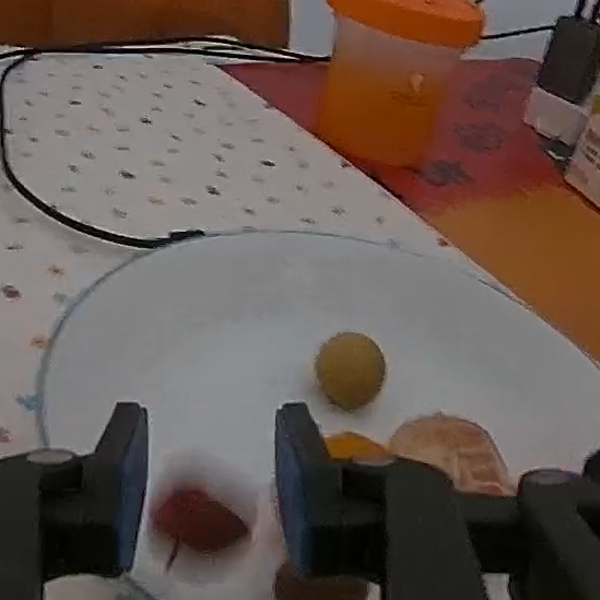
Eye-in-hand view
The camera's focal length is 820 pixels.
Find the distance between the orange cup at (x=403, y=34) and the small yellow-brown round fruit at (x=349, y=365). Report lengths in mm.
247 millimeters
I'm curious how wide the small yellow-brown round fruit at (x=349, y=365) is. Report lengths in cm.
2.5 centimeters
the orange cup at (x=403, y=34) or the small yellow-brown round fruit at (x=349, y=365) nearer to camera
the small yellow-brown round fruit
